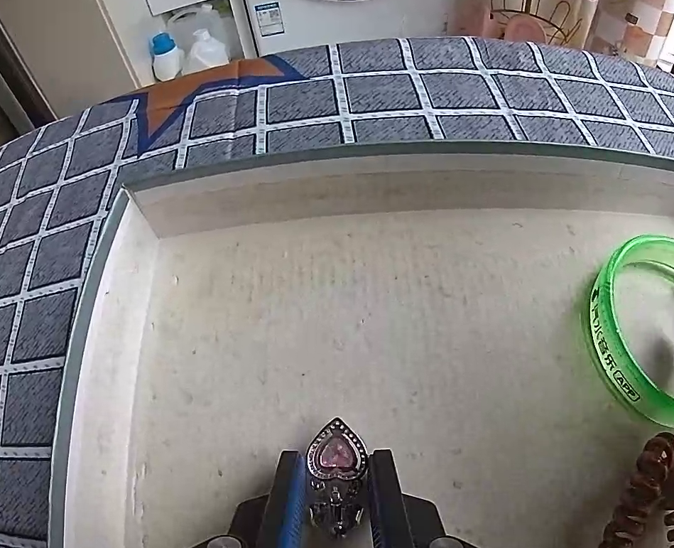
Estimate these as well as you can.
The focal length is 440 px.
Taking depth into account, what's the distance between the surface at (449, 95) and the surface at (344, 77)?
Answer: 5.9 cm
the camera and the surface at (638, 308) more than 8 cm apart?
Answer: yes
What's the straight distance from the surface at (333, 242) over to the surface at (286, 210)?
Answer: 2.4 cm
